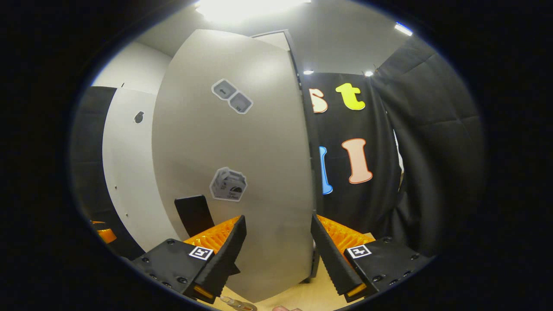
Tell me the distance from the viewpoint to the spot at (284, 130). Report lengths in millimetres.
242
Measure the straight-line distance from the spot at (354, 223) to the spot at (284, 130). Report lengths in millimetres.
952
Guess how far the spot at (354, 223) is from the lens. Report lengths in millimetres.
769
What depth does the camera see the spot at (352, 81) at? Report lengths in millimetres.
846
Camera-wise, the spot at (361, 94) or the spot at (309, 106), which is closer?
spot at (309, 106)
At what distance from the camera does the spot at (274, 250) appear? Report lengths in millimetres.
255
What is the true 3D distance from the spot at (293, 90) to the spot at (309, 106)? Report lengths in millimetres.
49
